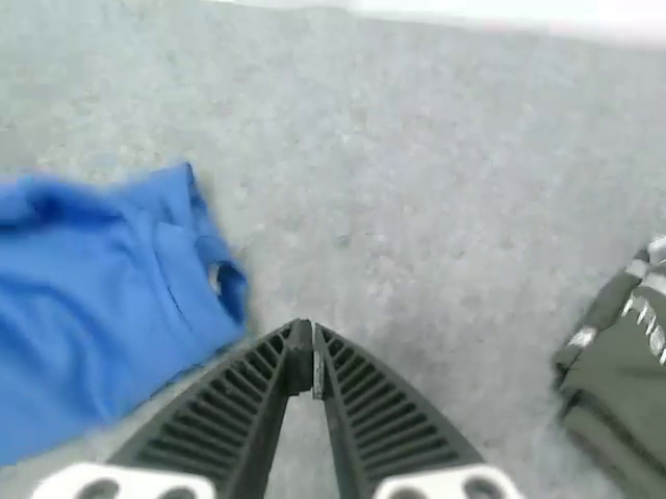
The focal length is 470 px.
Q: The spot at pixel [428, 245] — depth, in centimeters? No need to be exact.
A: 29 cm.
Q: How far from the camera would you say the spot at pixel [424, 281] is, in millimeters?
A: 274 mm.
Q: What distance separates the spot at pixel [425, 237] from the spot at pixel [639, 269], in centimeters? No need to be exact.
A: 13 cm.
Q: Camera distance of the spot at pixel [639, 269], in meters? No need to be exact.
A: 0.29 m.
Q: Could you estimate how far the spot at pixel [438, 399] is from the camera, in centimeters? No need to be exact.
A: 24 cm.
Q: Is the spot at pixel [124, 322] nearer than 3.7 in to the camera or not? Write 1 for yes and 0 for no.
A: 0
